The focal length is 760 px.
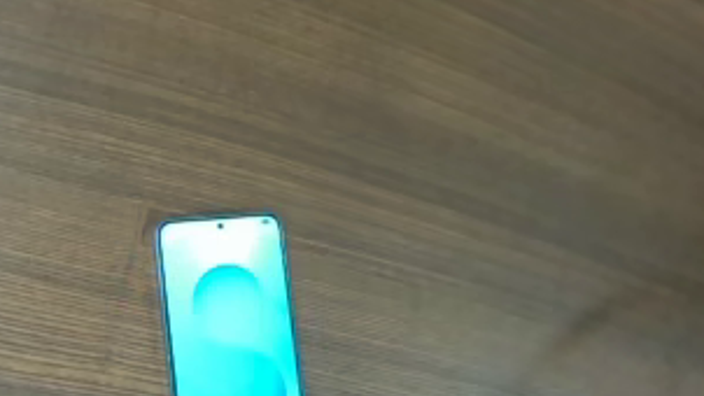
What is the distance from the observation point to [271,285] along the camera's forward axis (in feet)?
1.33

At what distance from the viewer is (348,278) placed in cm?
43.4

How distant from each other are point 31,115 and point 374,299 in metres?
0.21

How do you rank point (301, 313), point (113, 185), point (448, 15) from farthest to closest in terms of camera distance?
point (448, 15) → point (301, 313) → point (113, 185)

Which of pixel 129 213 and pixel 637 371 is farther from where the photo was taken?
pixel 637 371

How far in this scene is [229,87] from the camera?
0.42 metres

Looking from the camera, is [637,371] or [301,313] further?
[637,371]

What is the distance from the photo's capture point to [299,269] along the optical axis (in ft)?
1.38

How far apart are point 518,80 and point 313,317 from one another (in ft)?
0.72

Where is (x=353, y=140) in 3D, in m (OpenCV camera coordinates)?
(-0.001, -0.034, 0.452)

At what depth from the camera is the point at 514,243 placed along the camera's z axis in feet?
1.61

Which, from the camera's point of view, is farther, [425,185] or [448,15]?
[448,15]

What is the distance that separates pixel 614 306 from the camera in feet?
1.71

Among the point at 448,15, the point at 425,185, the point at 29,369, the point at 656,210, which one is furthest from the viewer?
the point at 656,210

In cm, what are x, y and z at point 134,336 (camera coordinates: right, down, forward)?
(-11.1, 7.0, 37.1)

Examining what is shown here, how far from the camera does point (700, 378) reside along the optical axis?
1.785 ft

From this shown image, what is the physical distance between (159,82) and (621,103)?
13.03 inches

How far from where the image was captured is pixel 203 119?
0.41 metres

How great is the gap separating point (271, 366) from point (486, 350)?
0.14 meters

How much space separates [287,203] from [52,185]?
0.13 meters

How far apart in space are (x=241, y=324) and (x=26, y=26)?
192 mm

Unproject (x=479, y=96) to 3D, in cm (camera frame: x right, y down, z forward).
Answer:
(7.9, -6.5, 50.2)

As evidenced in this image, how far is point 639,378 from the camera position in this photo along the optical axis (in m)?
0.52
